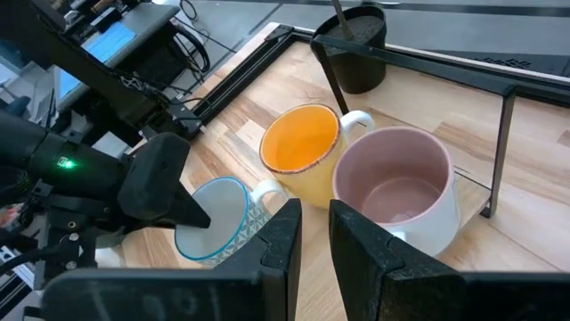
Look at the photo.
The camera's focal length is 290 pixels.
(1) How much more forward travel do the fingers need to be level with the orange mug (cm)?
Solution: approximately 22.5 cm
